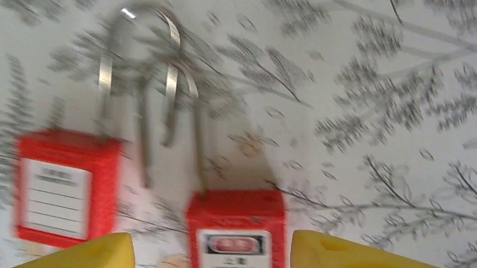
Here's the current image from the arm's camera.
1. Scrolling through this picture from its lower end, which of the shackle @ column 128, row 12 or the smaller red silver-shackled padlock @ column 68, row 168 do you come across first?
the smaller red silver-shackled padlock
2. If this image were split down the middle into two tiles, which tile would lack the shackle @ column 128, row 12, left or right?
right
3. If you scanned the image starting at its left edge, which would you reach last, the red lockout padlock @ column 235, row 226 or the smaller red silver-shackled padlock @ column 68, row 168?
the red lockout padlock
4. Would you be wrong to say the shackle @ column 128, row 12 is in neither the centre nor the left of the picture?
yes
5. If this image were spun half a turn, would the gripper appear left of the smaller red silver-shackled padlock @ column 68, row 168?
yes
